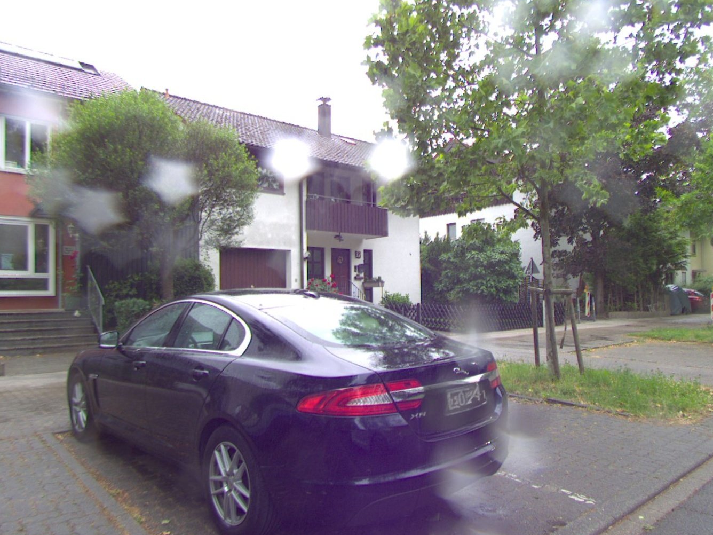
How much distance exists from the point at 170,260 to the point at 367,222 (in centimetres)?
836

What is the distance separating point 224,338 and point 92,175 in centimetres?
825

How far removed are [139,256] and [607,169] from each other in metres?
17.2

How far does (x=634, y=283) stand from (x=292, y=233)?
648 inches

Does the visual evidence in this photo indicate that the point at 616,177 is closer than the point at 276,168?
No

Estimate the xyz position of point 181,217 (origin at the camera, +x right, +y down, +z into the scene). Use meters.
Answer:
(-4.14, -1.14, 12.60)

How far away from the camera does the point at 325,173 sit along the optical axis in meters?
19.8

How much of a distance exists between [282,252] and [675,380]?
40.3 ft

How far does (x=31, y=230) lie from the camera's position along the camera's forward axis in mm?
14598

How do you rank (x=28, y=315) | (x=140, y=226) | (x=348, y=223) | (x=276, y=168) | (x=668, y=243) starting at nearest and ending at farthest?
(x=140, y=226) → (x=28, y=315) → (x=276, y=168) → (x=348, y=223) → (x=668, y=243)

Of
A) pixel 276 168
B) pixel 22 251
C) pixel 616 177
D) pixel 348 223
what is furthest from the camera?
pixel 616 177

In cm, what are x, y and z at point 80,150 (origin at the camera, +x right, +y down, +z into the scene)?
(-528, -215, 1023)

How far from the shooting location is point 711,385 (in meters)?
7.42

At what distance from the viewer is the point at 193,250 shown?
13.3 m

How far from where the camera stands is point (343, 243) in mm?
20184

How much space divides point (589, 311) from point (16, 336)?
21.6 metres

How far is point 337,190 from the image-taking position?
20.3m

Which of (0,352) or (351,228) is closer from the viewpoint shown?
(0,352)

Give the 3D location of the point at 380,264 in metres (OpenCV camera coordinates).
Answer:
(0.95, -0.12, 21.36)

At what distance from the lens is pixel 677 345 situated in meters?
13.6

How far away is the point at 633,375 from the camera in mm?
7878

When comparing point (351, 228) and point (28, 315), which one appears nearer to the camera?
point (28, 315)

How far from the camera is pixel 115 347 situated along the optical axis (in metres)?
4.64
